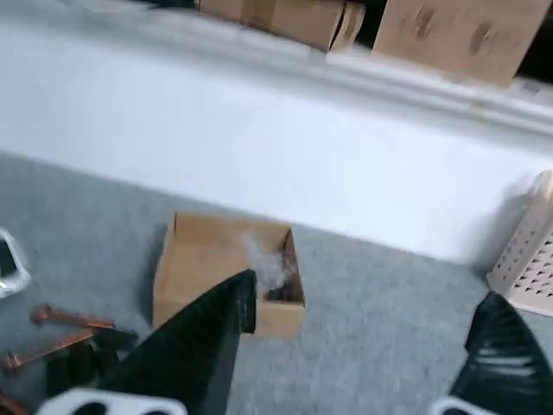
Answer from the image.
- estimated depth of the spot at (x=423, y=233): 62 cm.
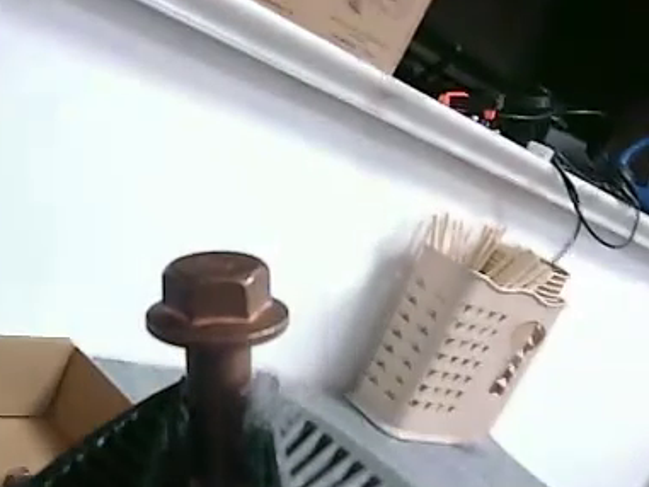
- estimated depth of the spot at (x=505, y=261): 71 cm.
